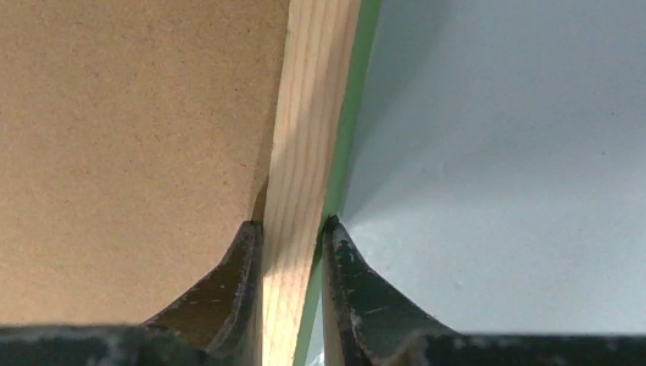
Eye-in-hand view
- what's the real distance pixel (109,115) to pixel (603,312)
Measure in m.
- It's about 0.154 meters.
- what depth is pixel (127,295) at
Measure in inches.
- Roughly 7.9 inches.
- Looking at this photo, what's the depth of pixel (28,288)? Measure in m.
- Maybe 0.220 meters.
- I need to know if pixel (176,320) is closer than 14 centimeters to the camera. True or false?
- True.
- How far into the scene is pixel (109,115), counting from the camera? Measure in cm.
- Looks like 16.3 centimeters.
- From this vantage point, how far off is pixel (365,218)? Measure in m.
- That's 0.152 meters.
